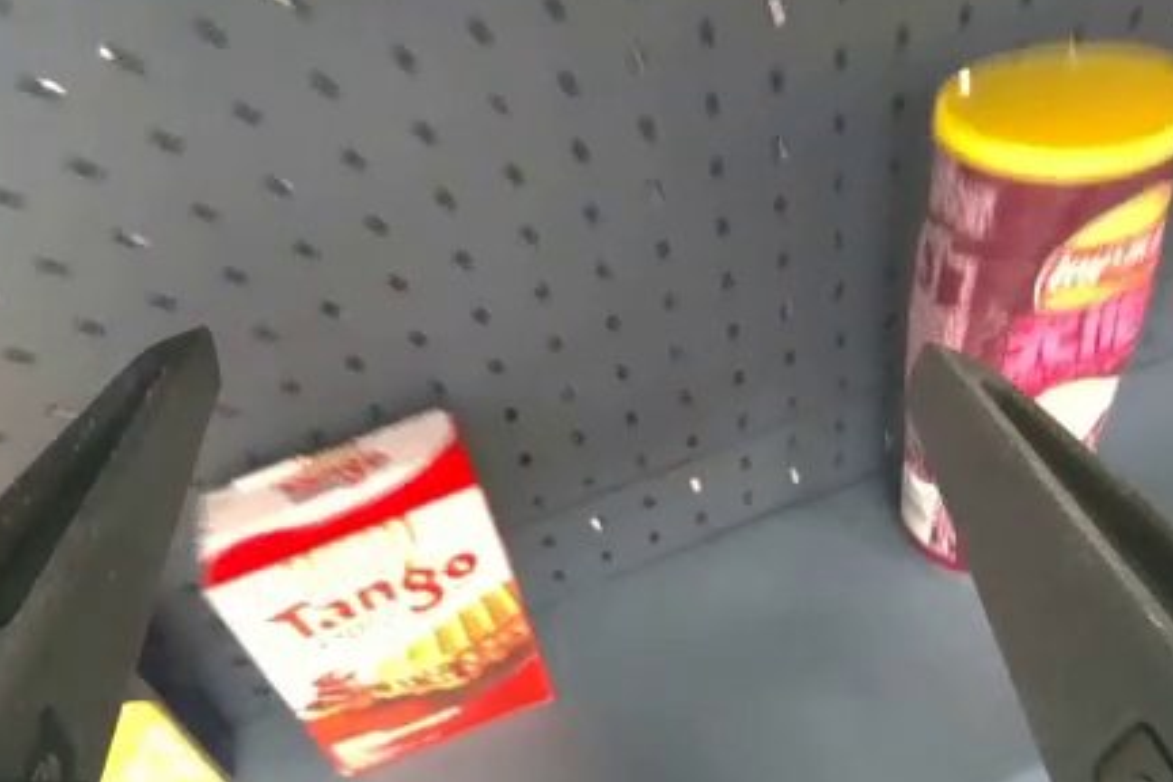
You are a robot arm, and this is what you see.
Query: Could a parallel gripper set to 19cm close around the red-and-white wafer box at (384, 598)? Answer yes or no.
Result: yes
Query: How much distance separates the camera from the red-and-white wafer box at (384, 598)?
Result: 32.7cm
